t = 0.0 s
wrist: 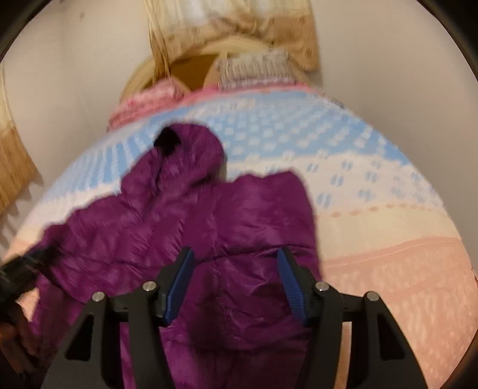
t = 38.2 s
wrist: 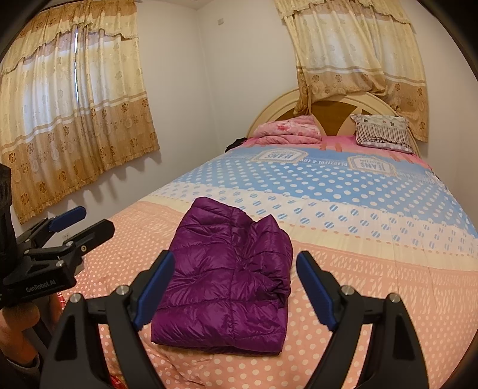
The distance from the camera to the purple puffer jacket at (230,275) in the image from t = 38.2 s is 258 mm.
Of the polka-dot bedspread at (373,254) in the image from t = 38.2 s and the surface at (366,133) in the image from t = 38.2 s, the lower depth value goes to the polka-dot bedspread at (373,254) in the image from t = 38.2 s.
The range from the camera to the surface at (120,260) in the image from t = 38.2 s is 436 mm.
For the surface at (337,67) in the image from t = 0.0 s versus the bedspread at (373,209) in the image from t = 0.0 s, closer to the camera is the bedspread at (373,209) in the image from t = 0.0 s.
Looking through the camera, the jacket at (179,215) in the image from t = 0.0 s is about 228 mm away.
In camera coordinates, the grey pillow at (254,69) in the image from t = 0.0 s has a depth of 1052 mm.
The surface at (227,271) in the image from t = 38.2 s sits 262 mm from the camera.
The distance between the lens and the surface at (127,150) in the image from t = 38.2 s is 1357 mm.
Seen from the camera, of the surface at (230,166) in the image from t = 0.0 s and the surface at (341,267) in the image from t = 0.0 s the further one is the surface at (230,166) in the image from t = 0.0 s.
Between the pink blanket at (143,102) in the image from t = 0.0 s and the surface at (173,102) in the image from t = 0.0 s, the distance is 222 mm.
